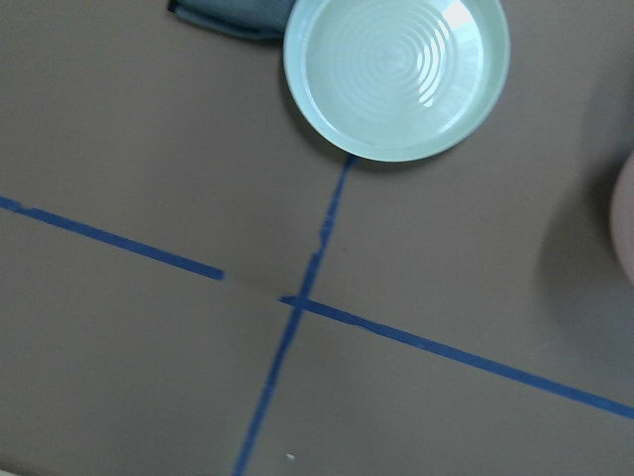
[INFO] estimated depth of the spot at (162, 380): 408 mm
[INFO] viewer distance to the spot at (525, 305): 400 mm
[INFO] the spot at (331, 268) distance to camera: 404 mm
